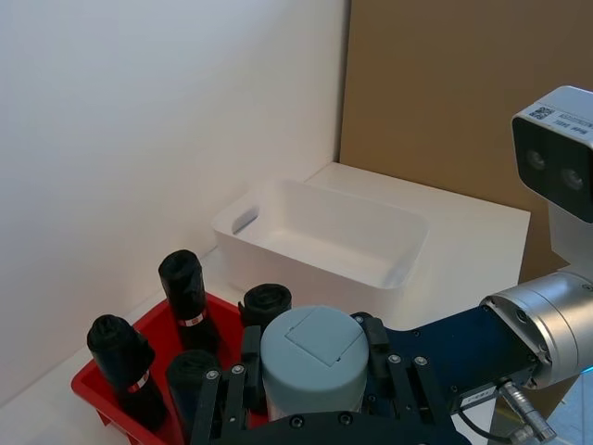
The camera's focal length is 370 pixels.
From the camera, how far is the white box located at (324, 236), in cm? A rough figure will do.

Close to 68 cm.

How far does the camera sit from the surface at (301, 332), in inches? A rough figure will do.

7 in from the camera.

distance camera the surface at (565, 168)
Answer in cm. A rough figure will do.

I'd estimate 15 cm.

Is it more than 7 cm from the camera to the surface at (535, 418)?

Yes.

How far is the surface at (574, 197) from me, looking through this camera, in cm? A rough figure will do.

Maybe 15 cm.

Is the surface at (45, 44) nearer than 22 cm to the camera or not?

No.

